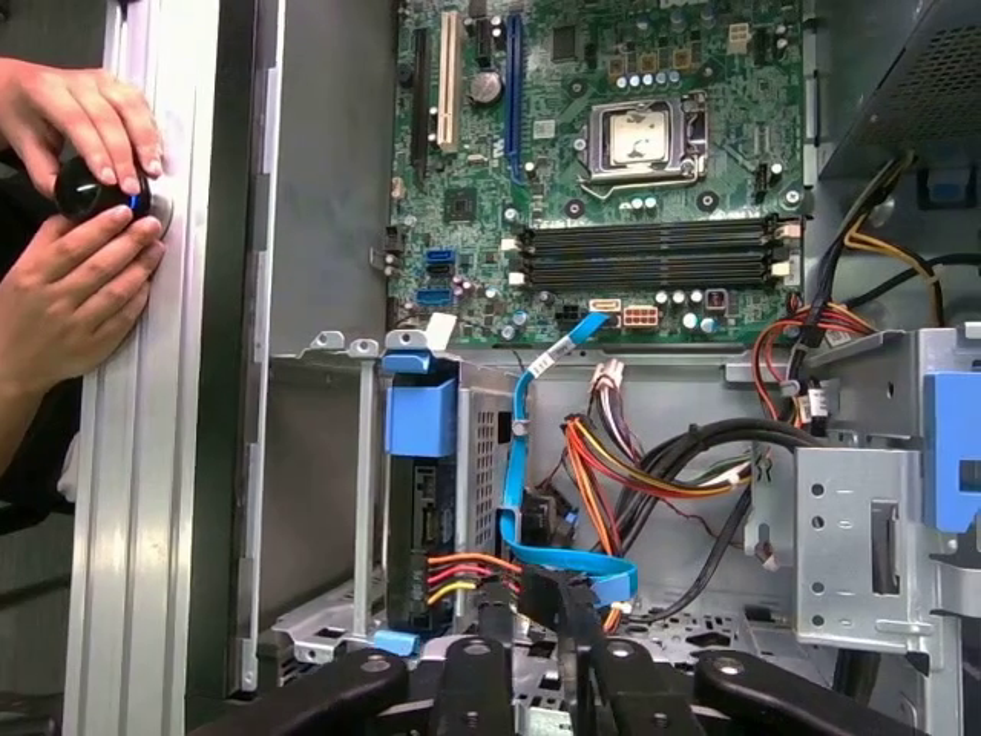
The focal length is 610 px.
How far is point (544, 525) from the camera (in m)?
0.335
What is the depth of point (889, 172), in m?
0.306
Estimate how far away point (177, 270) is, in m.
0.465
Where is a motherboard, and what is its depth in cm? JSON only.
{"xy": [601, 152], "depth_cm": 35.8}
